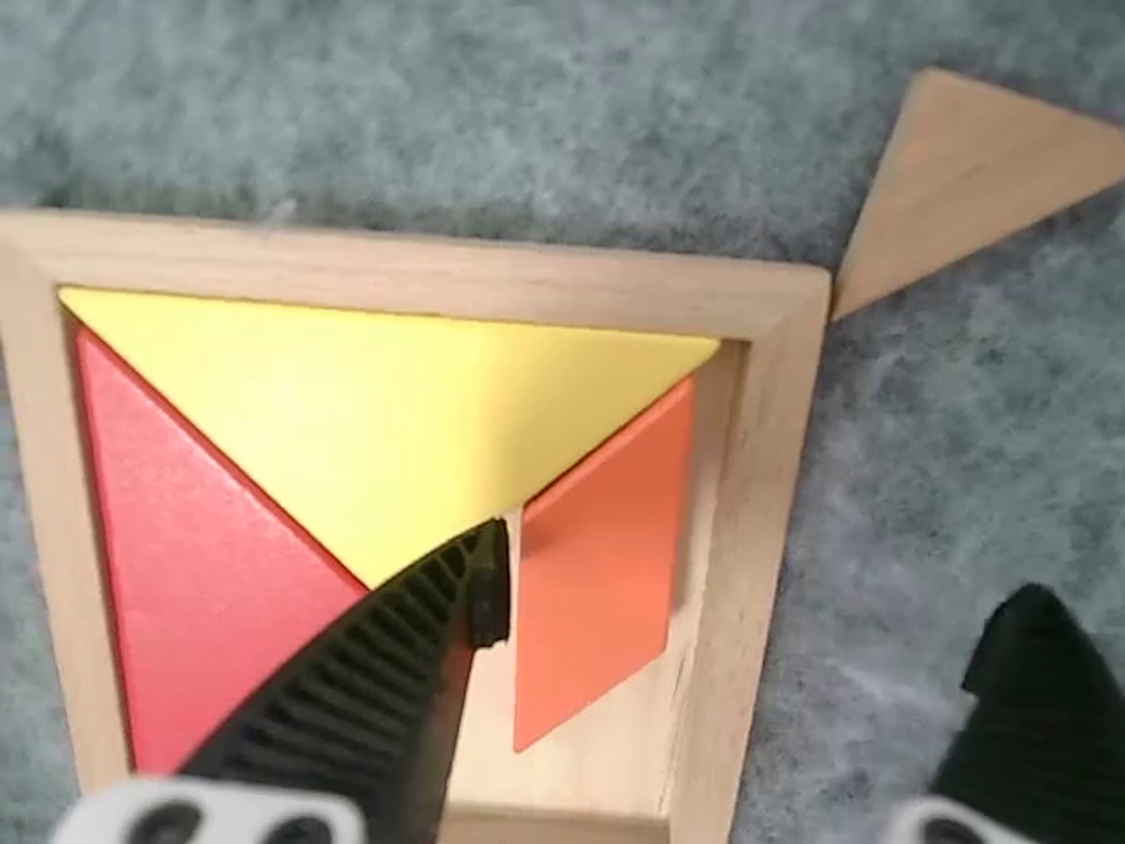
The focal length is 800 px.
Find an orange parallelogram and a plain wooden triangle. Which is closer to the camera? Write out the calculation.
Orange parallelogram: at (598, 582), depth ≈ 13.1 cm
Plain wooden triangle: at (958, 174), depth ≈ 10.8 cm
Compare the depths: 10.8 < 13.1
Closer: plain wooden triangle
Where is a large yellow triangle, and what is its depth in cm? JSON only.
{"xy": [387, 412], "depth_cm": 12.2}
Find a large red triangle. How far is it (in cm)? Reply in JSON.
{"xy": [194, 545], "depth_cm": 13.2}
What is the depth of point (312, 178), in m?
0.120
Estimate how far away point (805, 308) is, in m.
0.115
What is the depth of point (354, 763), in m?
0.081
